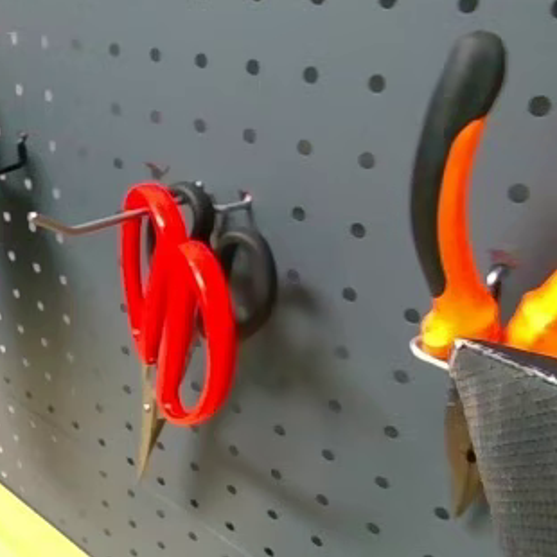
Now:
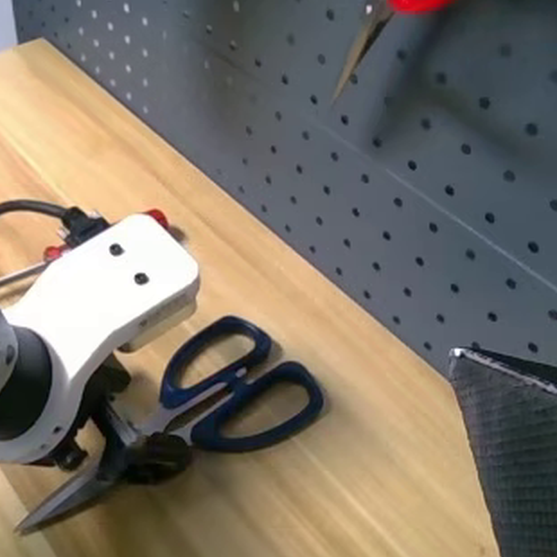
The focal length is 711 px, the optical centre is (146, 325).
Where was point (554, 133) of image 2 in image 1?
[342, 504]
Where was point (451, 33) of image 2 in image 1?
[231, 412]
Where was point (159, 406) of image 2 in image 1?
out of view
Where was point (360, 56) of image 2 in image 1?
[152, 440]
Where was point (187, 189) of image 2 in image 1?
[29, 548]
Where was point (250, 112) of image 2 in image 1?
[79, 468]
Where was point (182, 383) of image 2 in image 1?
out of view
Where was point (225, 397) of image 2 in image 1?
out of view
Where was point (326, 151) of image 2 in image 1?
[152, 509]
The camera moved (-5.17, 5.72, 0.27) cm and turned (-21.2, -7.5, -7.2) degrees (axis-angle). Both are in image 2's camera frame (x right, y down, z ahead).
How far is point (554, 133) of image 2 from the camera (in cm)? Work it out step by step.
Match in image 1: (342, 504)
Lens distortion: small
Without the rotation = (342, 504) rotated by (21.2, 7.5, 7.2) degrees = (431, 269)
Disparity in y = 269 - 133 = 136 px
Pixels from centre = 269 - 325 = -56 px
Depth = (focal length * move down - pixels from centre * move ahead) / disparity = (711 * 5.72 - (-56) * 0.27) / 136 = (4066.92 - (-15.12)) / 136 = 4082.04 / 136 = 30.0 cm
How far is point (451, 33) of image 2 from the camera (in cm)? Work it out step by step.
Match in image 1: (231, 412)
Lens distortion: small
Without the rotation = (231, 412) rotated by (21.2, 7.5, 7.2) degrees = (336, 161)
Disparity in y = 161 - 33 = 128 px
Pixels from centre = 161 - 325 = -164 px
Depth = (focal length * move down - pixels from centre * move ahead) / disparity = (711 * 5.72 - (-164) * 0.27) / 128 = (4066.92 - (-44.28)) / 128 = 4111.2 / 128 = 32.1 cm
